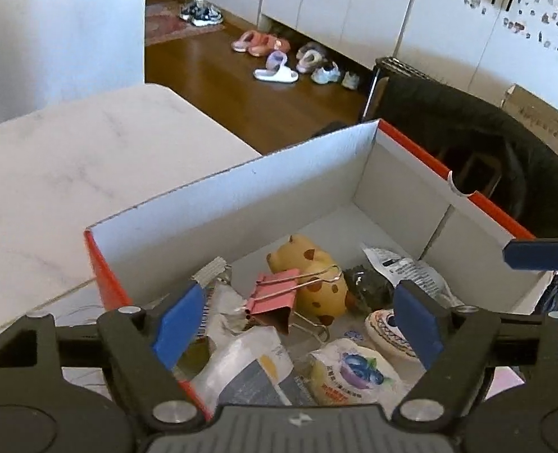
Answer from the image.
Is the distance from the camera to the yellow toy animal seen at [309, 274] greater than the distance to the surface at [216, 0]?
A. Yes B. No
B

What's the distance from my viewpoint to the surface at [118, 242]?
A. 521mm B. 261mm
B

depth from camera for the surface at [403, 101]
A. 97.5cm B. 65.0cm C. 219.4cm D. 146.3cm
B

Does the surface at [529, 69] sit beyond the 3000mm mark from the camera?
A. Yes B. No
B

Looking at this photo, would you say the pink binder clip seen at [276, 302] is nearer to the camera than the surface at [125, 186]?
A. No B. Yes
B

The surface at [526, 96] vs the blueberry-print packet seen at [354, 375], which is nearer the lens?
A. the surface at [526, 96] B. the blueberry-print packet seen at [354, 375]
B

